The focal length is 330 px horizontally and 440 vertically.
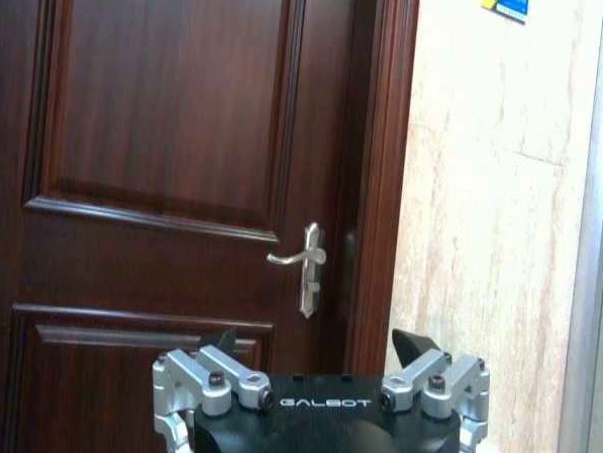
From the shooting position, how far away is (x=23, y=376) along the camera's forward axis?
553mm

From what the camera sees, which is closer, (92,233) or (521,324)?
(92,233)

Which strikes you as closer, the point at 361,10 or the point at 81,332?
the point at 81,332

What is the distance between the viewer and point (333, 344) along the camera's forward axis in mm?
660

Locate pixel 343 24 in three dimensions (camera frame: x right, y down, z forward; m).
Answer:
(0.090, -0.321, 0.701)

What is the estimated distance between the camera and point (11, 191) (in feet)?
1.782

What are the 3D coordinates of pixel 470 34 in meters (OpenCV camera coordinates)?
(0.348, -0.296, 0.683)

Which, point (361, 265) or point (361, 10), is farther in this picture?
point (361, 10)

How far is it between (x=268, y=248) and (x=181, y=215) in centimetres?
17.2

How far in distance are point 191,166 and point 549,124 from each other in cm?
77.9

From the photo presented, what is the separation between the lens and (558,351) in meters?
0.750

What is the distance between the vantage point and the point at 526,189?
0.725 meters

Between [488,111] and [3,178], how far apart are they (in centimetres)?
90.8

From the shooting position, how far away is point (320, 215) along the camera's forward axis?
69.5 centimetres

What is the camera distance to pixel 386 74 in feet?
2.033

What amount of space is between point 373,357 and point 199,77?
511 mm

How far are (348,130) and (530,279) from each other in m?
0.472

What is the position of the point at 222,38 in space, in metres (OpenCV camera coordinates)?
(-0.153, -0.273, 0.638)

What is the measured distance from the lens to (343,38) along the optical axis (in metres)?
0.702

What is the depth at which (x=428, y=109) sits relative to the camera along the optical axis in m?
0.657

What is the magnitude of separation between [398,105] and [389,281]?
0.246 m
